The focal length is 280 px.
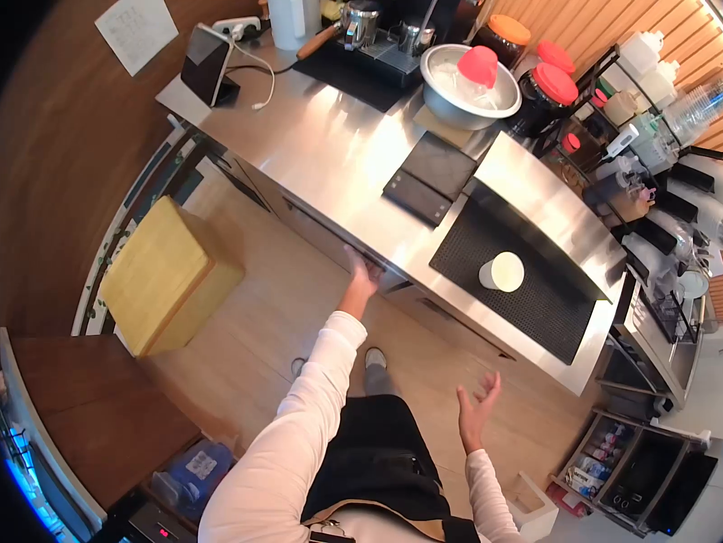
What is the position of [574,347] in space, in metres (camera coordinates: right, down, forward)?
(0.504, 0.187, 0.504)

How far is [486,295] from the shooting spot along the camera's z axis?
52.1 centimetres

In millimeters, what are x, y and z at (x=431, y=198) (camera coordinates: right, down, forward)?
(135, -142, 518)

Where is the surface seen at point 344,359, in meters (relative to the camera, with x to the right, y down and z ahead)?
(-0.027, 0.128, 0.392)

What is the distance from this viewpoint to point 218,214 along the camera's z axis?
4.191ft

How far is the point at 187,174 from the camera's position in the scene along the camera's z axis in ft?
3.588

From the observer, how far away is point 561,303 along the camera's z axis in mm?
525

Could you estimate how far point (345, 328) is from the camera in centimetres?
43.5

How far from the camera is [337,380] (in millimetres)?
357

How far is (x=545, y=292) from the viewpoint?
1.738ft

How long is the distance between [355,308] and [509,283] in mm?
283

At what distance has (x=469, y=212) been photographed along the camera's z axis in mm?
542

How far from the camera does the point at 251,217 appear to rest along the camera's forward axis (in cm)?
129.6

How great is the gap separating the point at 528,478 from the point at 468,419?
1.476m
